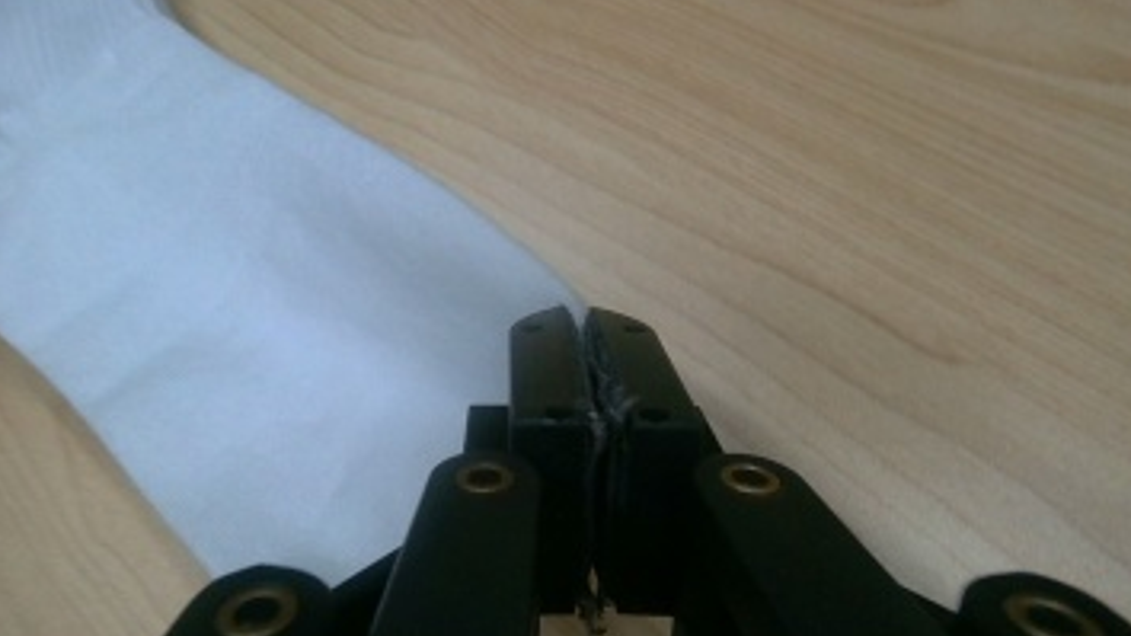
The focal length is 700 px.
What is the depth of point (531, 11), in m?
0.19
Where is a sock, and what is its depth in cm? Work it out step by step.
Pixel: (250, 289)
Endpoints: (49, 379), (269, 88)
Apparent size = sqrt((269 - 49)^2 + (379 - 88)^2) = 365 px
Physical size ≈ 8.9 cm
Depth = focal length * physical size / apparent size = 700 * 8.9 / 365 = 17.1 cm
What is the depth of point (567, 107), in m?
0.18
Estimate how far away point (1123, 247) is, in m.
0.15
